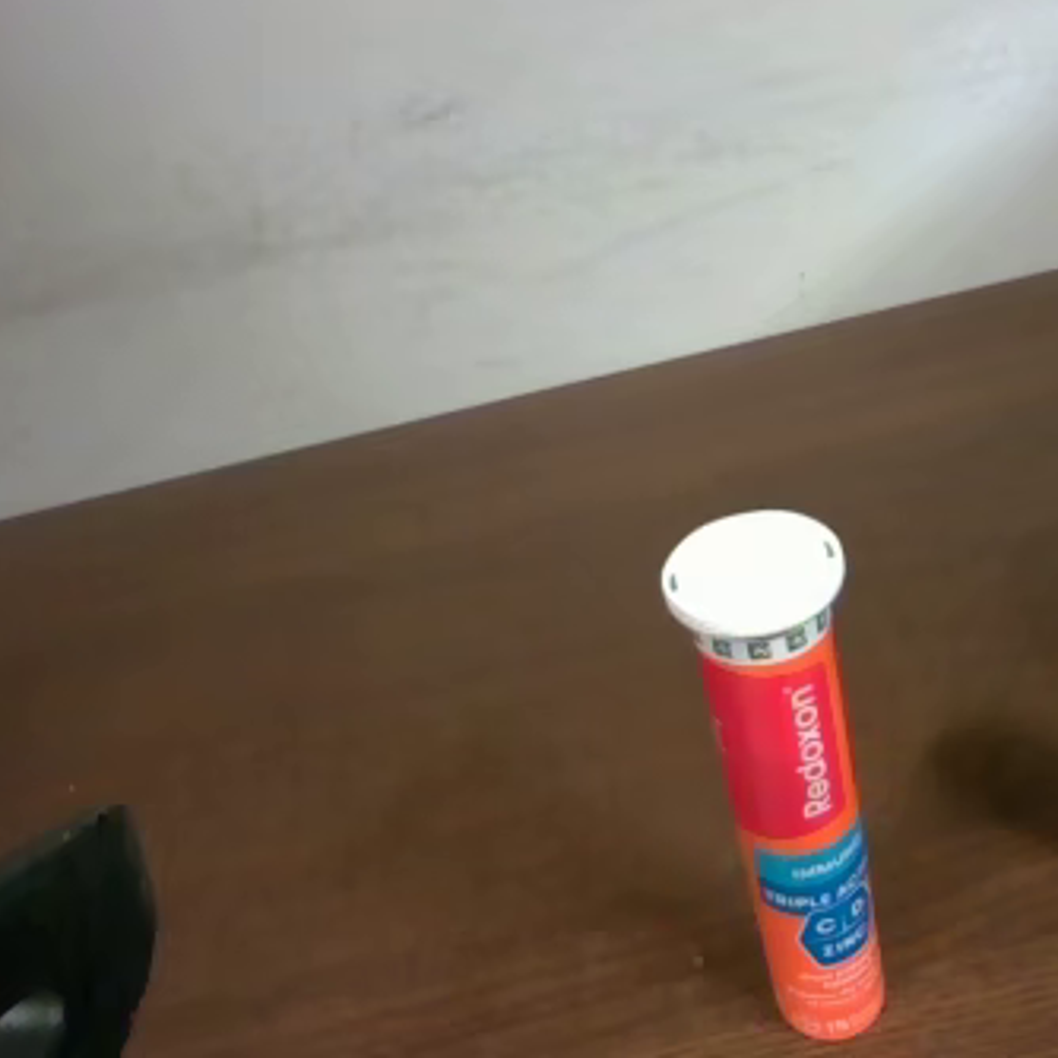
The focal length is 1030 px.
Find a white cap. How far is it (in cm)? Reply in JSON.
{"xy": [755, 571], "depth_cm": 18.2}
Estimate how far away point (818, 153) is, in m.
0.576
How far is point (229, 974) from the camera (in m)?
0.303
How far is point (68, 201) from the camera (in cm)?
54.4
